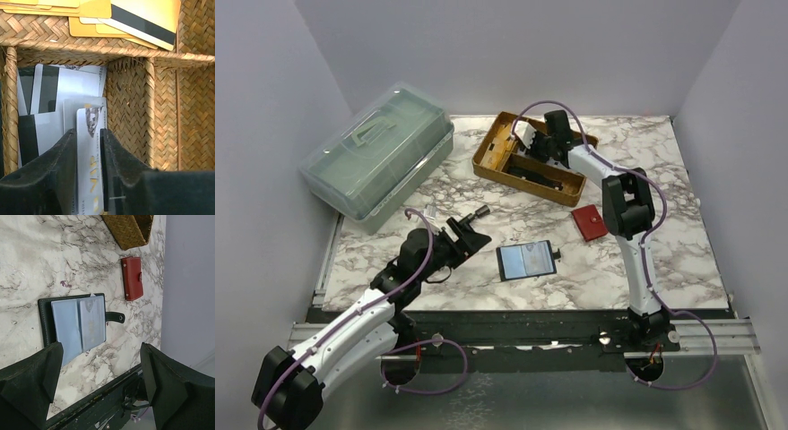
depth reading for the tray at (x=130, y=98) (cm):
16.2
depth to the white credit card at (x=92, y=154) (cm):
17.5
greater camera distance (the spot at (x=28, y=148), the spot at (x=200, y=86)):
spot at (x=200, y=86)
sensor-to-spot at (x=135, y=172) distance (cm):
7.7
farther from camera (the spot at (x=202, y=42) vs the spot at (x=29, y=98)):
spot at (x=202, y=42)
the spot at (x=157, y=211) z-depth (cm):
3.1
